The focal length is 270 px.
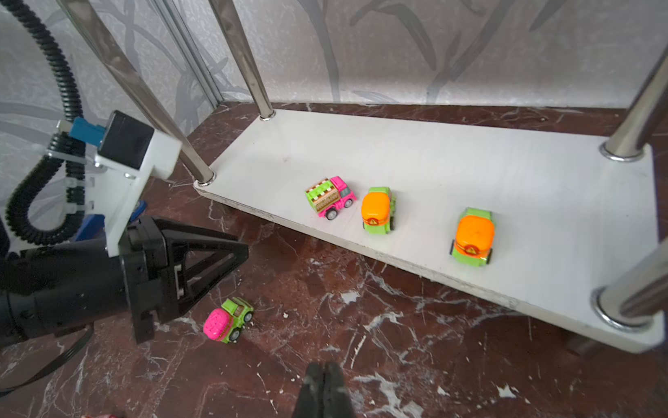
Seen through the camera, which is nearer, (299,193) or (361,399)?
(361,399)

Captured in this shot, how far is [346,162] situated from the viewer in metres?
0.364

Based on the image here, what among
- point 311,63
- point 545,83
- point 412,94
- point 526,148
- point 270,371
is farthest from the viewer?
point 311,63

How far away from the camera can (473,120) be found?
18.03 inches

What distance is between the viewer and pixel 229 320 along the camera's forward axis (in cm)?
30.0

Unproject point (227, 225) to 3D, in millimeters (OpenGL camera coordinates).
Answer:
(-173, -26, -437)

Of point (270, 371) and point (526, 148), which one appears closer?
point (270, 371)

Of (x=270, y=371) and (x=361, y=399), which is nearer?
(x=361, y=399)

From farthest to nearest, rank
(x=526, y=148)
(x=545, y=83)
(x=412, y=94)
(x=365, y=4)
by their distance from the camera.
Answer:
(x=412, y=94)
(x=365, y=4)
(x=545, y=83)
(x=526, y=148)

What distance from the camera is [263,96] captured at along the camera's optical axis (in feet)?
1.525

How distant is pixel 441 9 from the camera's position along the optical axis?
444mm

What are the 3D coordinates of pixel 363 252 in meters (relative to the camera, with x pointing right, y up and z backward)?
(0.029, -0.043, -0.285)

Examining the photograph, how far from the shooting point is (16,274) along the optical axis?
0.159m

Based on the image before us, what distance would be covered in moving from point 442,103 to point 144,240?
0.527m

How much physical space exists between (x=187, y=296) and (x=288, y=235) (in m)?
0.185

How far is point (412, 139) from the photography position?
0.360 meters

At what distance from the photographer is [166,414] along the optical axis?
27.7 centimetres

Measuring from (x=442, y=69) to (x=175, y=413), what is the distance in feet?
1.974

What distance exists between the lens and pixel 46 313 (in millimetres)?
166

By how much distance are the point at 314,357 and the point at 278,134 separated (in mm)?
315

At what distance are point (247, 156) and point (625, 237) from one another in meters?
0.425

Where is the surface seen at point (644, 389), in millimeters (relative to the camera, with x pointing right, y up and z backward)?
(235, -128, -219)

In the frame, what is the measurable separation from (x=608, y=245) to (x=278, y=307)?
0.310 meters
